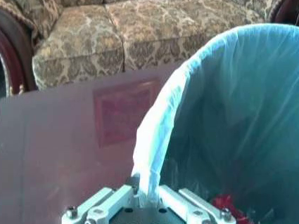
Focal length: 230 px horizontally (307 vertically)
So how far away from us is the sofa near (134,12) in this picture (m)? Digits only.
1.57
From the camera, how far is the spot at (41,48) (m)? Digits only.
1.23
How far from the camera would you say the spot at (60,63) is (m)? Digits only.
1.24
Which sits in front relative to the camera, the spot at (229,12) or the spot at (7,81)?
spot at (7,81)
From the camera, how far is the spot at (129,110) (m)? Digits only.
0.85
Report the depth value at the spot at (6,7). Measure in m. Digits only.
1.10
